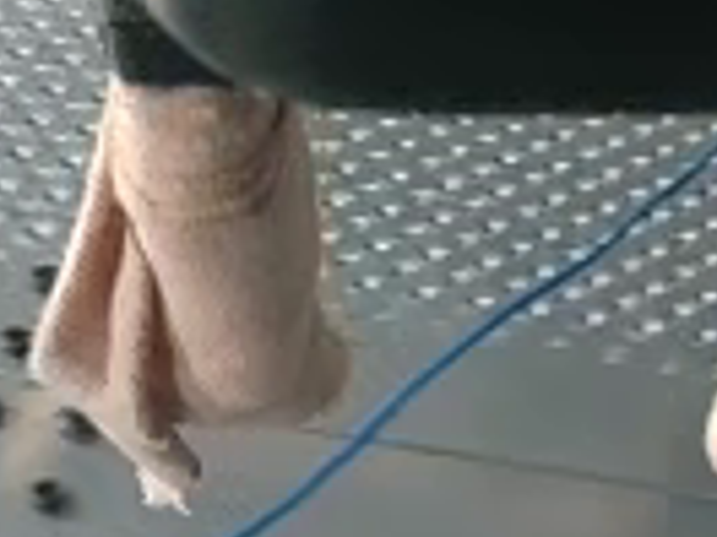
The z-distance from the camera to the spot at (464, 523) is 0.51 m.
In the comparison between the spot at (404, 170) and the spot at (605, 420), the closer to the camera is the spot at (605, 420).
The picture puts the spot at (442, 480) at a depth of 0.52 m.
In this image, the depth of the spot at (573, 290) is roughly 0.59 m.
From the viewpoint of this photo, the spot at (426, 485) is 0.52 m away.
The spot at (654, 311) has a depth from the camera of 0.58 m.
